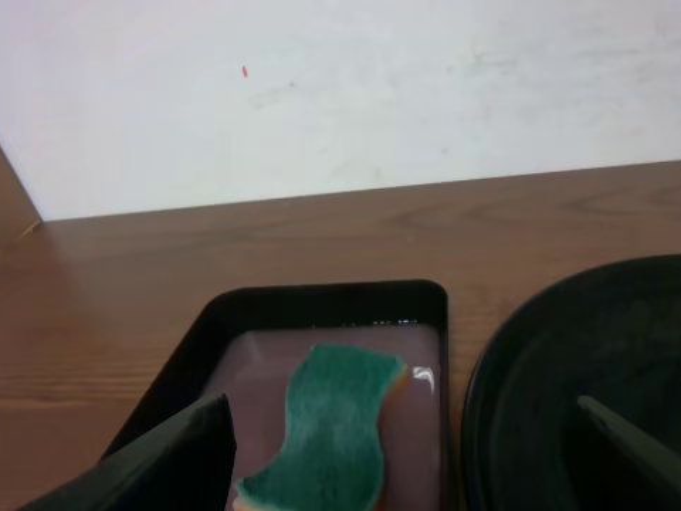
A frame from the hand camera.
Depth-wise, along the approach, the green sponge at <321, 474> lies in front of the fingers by 9.3cm.
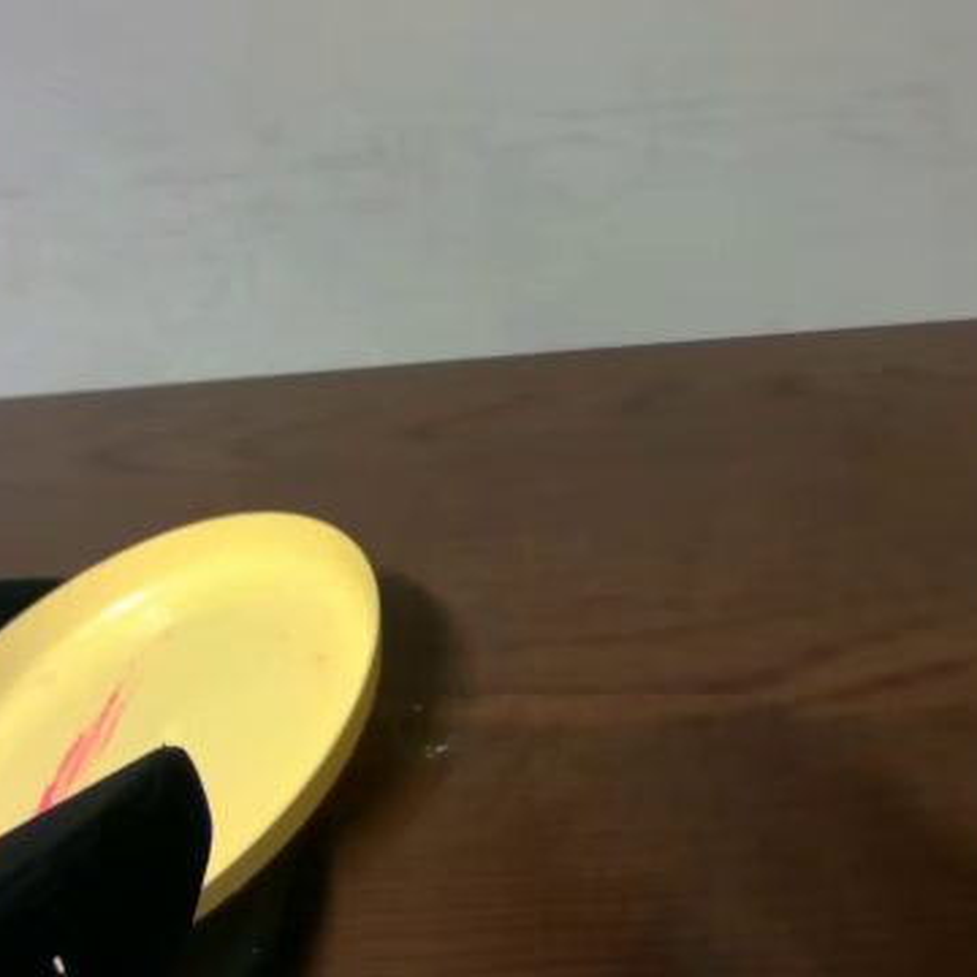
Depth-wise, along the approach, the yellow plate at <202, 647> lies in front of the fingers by 20.7cm.
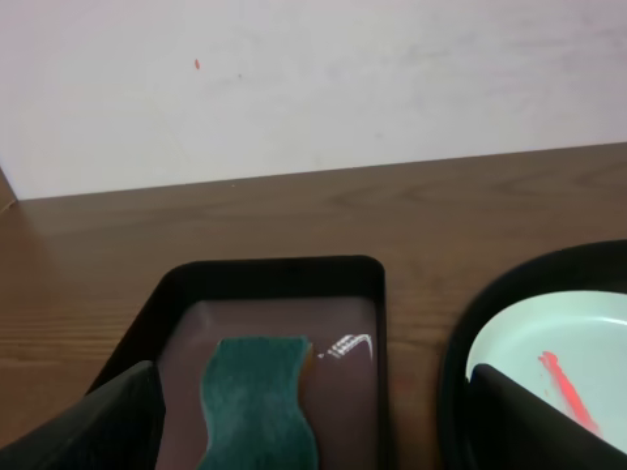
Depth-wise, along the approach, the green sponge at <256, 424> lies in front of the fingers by 10.0cm.
